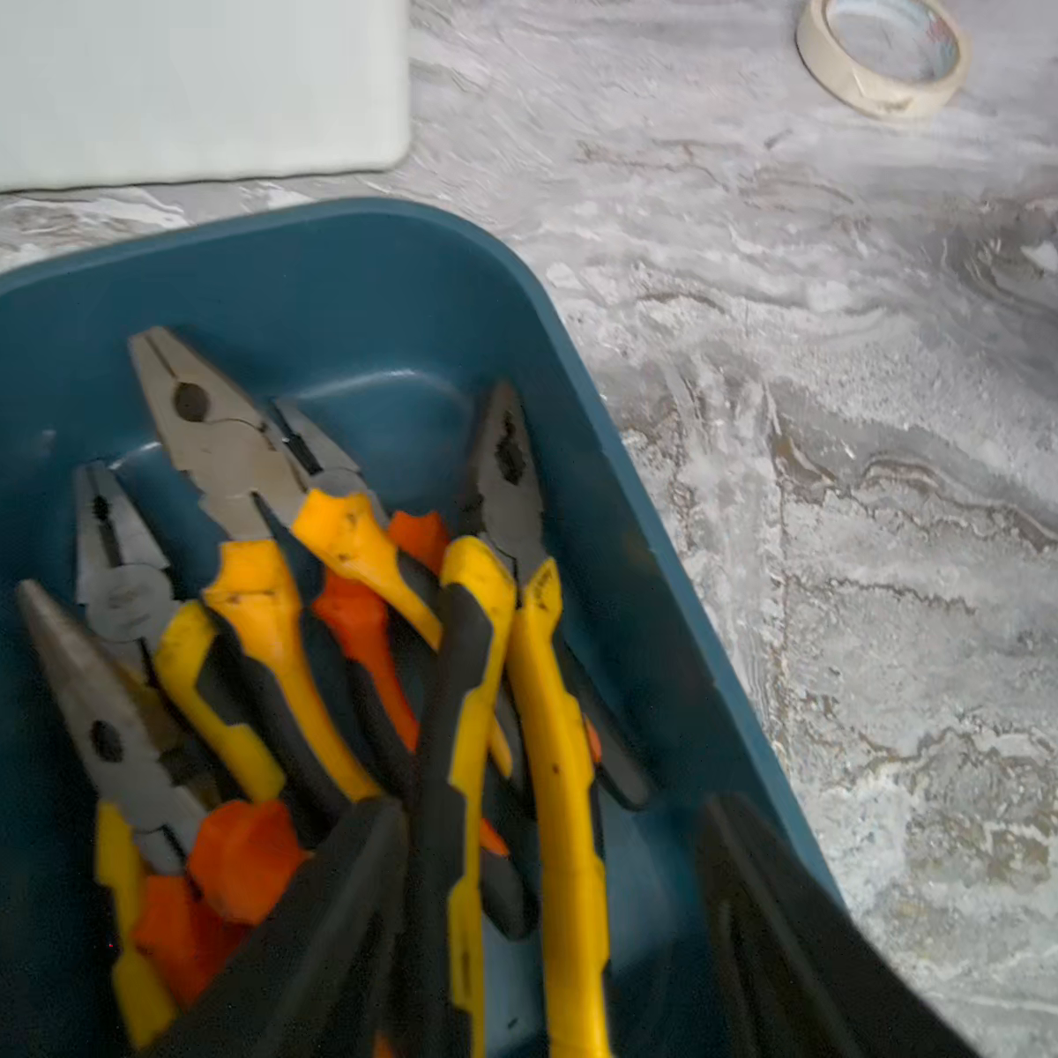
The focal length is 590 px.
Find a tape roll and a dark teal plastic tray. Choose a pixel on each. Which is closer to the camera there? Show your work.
Tape roll: at (890, 97), depth ≈ 30.7 cm
Dark teal plastic tray: at (367, 306), depth ≈ 18.9 cm
Compare the depths: 18.9 < 30.7
Closer to the camera: dark teal plastic tray
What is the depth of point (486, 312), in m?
0.179
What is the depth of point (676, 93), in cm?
30.1
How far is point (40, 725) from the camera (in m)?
0.149
